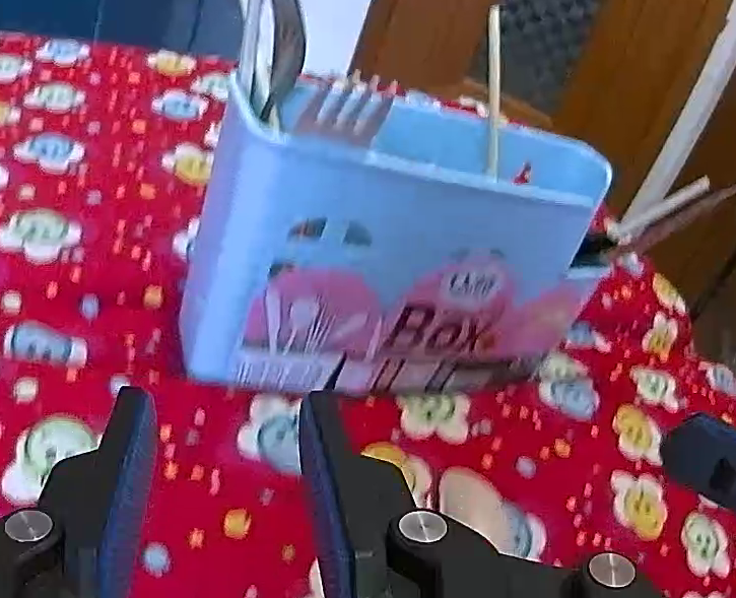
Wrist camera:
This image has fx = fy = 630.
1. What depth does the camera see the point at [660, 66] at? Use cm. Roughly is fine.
142
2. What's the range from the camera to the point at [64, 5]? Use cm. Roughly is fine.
79
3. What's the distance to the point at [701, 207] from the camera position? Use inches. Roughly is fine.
10
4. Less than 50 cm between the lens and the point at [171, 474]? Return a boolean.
True
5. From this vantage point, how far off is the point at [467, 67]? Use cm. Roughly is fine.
155
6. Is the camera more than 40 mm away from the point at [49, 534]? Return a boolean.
True
